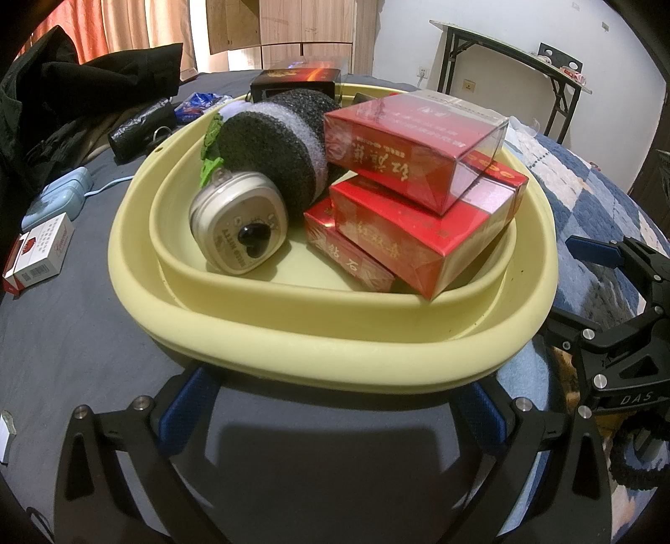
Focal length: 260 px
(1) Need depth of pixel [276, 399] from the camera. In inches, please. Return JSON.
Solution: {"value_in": 4.0}
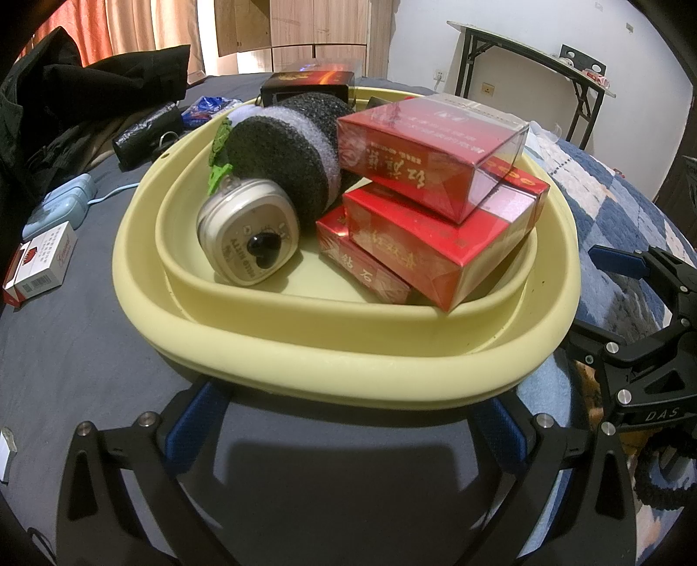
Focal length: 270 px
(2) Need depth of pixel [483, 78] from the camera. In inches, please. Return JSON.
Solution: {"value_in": 49.2}
